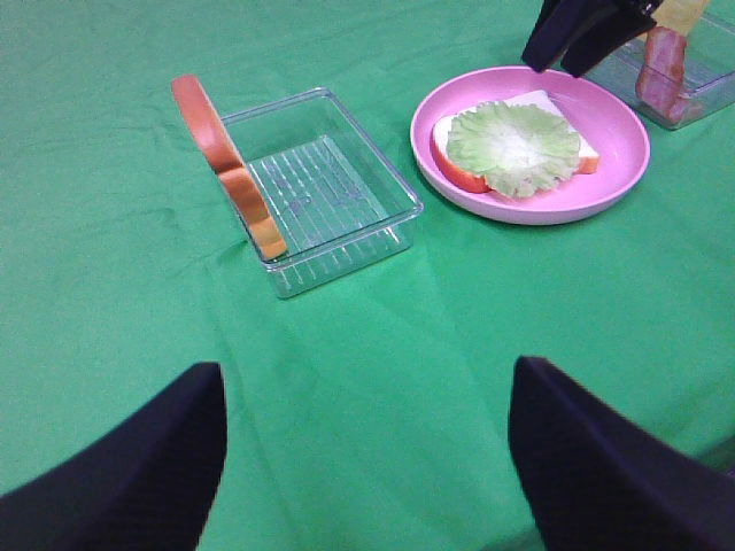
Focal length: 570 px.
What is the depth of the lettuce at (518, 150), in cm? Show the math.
Real size ≈ 11.3 cm
Edges: (448, 145), (577, 155)
Size in pixels = sqrt((577 - 448)^2 + (155 - 145)^2) = 129 px
Distance = focal length * real size / size in pixels = 570 * 11.3 / 129 = 49.9 cm
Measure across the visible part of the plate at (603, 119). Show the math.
Real size ≈ 20.6 cm
Edges: (411, 129), (647, 163)
Size in pixels = sqrt((647 - 411)^2 + (163 - 129)^2) = 238 px
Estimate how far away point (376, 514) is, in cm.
33.9
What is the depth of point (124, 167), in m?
0.559
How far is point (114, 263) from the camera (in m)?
0.476
